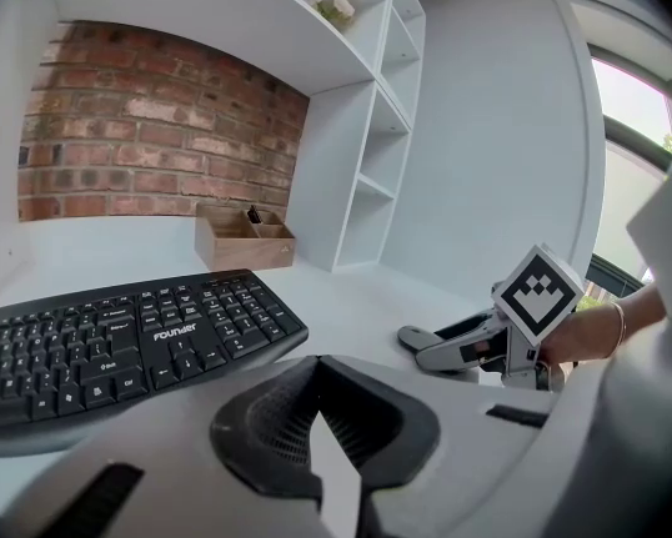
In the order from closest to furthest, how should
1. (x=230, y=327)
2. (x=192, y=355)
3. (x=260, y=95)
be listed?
(x=192, y=355) → (x=230, y=327) → (x=260, y=95)

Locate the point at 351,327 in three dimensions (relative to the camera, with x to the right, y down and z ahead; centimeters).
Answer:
(2.4, 8.8, 27.6)

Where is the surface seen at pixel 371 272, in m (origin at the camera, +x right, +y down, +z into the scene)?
(0.108, 0.011, 0.573)

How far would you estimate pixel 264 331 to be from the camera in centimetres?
16.7

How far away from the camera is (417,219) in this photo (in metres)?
0.63

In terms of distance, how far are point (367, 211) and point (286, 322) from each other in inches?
23.75

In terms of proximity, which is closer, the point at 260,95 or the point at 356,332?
the point at 356,332

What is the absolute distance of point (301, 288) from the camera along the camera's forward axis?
0.35 meters

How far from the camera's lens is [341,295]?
1.226 ft

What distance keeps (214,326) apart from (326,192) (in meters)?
0.42

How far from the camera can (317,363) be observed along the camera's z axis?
0.316ft

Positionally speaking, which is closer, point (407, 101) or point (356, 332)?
point (356, 332)

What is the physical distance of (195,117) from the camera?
1.038 ft

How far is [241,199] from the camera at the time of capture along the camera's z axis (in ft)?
1.70

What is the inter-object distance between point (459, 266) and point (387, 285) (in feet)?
0.93

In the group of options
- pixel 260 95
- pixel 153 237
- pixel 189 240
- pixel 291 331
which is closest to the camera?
pixel 291 331

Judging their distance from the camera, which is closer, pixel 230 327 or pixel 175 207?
pixel 230 327

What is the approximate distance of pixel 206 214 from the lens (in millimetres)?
345

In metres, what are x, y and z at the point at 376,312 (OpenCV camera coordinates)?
(0.075, 0.080, 0.341)

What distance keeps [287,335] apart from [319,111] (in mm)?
590

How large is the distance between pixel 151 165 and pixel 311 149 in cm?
42.6

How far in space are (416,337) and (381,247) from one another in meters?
0.48

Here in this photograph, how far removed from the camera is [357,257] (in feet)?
2.30
